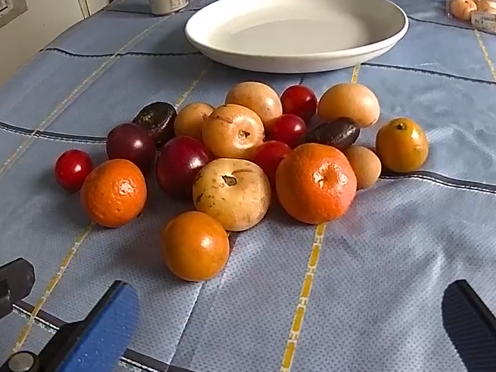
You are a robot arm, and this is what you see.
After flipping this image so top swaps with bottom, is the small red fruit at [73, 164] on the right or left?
Left

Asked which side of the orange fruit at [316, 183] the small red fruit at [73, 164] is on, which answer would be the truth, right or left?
Left

